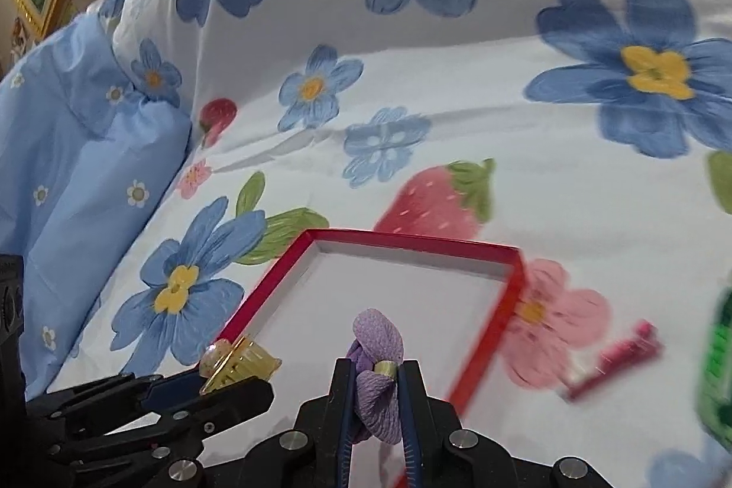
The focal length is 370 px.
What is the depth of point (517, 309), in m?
0.205
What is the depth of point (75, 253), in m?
0.492
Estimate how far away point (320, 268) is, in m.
0.324
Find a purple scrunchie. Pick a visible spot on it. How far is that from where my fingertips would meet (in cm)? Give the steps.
Where the fingertips would meet: at (376, 376), depth ≈ 12.9 cm
Purple scrunchie: at (376, 343), depth ≈ 12.7 cm
Forward = object depth - fingertip depth = 12.7 - 12.9 = -0.2 cm
Right of the fingertips ≈ 0.0 cm
Down from the fingertips ≈ -1.3 cm
Distance = sqrt(forward^2 + right^2 + down^2) = sqrt((-0.2)^2 + 0.0^2 + (-1.3)^2) = 1.3 cm
